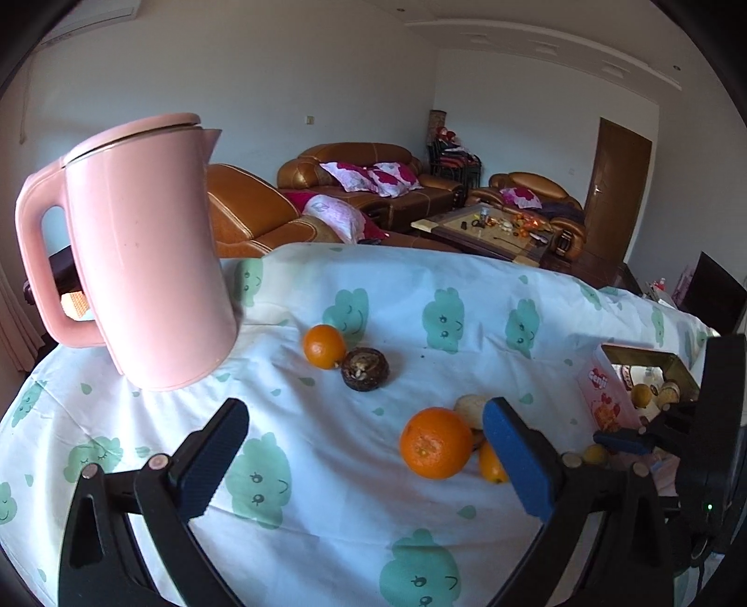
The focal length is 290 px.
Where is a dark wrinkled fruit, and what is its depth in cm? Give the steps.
Pixel: (364, 370)
Edge pixels: (341, 369), (389, 369)
Size in pixels = 389 - 341 = 48 px
True size ~ 3.9 cm
Depth = focal length * true size / size in pixels = 290 * 3.9 / 48 = 23.6 cm
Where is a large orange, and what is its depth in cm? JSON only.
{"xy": [437, 439], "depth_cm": 15.2}
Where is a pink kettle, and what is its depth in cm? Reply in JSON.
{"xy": [187, 323], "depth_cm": 19.9}
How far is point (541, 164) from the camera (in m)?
3.07
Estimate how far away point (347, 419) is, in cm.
20.1
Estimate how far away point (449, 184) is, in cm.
314.2
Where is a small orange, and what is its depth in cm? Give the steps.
Pixel: (325, 349)
Edge pixels: (324, 324), (324, 369)
Size in pixels = 369 - 324 = 45 px
True size ~ 3.7 cm
Depth = focal length * true size / size in pixels = 290 * 3.7 / 45 = 23.8 cm
